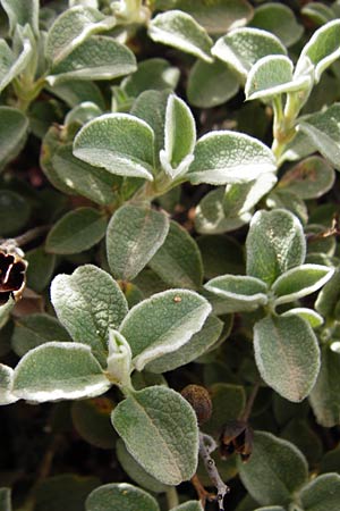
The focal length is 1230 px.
Input: What is the depth value of the dead flower bud located at (237, 440) (mm)? Reply in plain English.
Output: The distance from the camera to the dead flower bud located at (237, 440) is 324 millimetres.
Input: Need depth of the leaf located at (59, 374) from the camera. In mm, please. Reply in plain English.
Output: In camera coordinates, the leaf located at (59, 374) has a depth of 291 millimetres.
Input: In this picture, how far from the camera is the brown seed capsule located at (198, 401) (mm)? Reply in plain English.
Output: Measured from the camera, the brown seed capsule located at (198, 401) is 317 millimetres away.
Input: Is the silvery green leaf located at (88, 307) at less than 700 millimetres from the camera? Write 1 for yes and 0 for no.
Output: 1
Input: Not the pixel distance, the real one: how far is the silvery green leaf located at (88, 307) from the leaf located at (59, 374) (mm)? Reply in plain English.
Output: The Euclidean distance from the silvery green leaf located at (88, 307) to the leaf located at (59, 374) measures 20 millimetres.
Input: Under 200 millimetres from the camera, point (82, 216)? Write 1 for yes and 0 for no.
Output: 0
